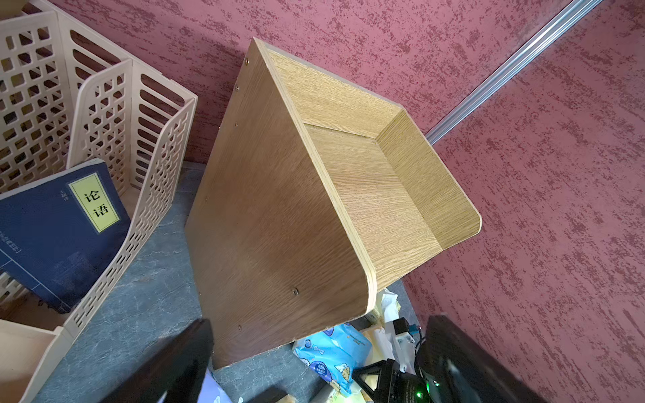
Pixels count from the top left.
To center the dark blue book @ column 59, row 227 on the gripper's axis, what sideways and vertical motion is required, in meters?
Left: 0.333m and down: 0.072m.
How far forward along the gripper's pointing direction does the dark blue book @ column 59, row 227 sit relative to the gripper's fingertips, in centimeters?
18.1cm.
